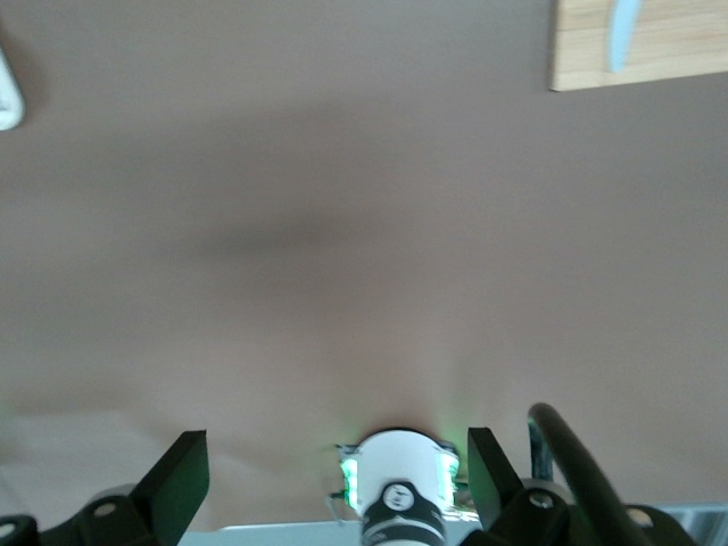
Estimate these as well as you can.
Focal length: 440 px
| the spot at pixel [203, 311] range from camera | 23.9 inches |
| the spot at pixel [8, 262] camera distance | 22.8 inches |
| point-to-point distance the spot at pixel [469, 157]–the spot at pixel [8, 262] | 24.0 inches |
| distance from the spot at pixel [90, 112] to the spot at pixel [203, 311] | 10.8 inches |
